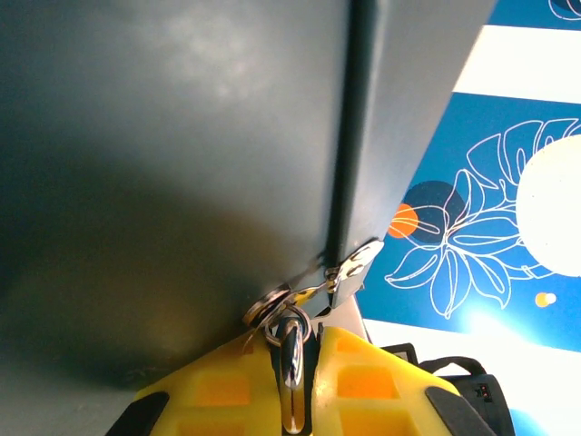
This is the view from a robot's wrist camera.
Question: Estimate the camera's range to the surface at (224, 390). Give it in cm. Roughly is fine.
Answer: Maybe 6 cm.

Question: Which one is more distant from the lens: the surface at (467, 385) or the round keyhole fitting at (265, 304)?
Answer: The surface at (467, 385) sits farther back.

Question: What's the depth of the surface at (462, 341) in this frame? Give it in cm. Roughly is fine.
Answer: 64 cm or so.

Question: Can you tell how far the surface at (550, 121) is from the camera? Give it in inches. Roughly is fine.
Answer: I'd say 23 in.

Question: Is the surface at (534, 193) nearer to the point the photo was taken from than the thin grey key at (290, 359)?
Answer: No.

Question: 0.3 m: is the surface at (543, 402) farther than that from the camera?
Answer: Yes.

